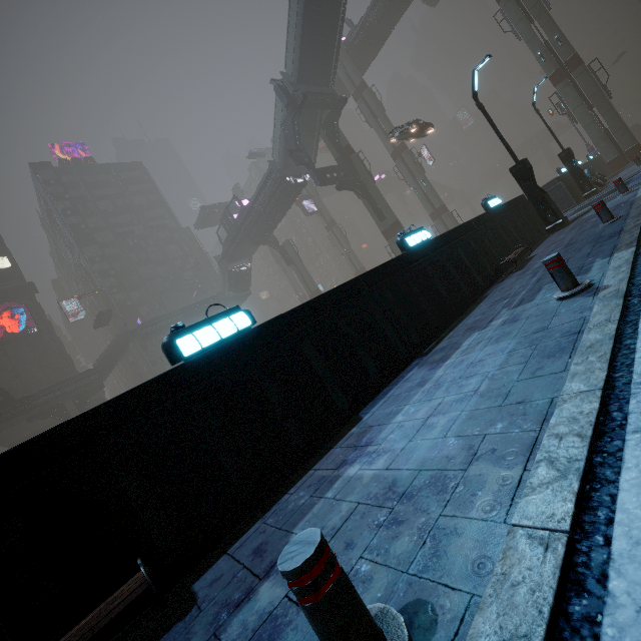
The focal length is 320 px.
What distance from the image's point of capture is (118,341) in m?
41.7

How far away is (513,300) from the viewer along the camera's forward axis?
611 centimetres

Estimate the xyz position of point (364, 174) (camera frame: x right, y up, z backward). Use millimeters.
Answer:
(4308, 14408, -31688)

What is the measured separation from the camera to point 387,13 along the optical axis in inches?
1464

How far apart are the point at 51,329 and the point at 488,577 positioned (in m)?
61.0

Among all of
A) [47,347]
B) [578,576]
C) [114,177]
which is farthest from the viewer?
[114,177]

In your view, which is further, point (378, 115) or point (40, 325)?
point (40, 325)

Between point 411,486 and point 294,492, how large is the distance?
1683 millimetres

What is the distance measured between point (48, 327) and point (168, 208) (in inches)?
1211

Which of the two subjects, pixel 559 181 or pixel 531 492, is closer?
pixel 531 492

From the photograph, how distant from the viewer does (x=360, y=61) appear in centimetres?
4184

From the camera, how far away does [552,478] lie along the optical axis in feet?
5.82

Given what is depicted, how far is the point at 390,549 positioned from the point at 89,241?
64.8 metres

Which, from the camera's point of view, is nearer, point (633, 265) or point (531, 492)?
point (531, 492)

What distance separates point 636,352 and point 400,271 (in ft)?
15.6

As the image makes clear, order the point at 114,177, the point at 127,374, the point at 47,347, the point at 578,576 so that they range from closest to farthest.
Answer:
the point at 578,576 → the point at 47,347 → the point at 127,374 → the point at 114,177

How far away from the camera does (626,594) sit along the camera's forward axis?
117cm

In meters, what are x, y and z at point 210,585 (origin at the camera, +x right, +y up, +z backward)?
(-0.97, -2.35, -2.84)

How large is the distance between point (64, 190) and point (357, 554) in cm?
7049

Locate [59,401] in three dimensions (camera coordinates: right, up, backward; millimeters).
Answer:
(-30934, -9559, -38000)

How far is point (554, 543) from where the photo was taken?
1438 mm

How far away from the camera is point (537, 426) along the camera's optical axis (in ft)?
7.54

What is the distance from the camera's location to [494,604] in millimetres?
1348
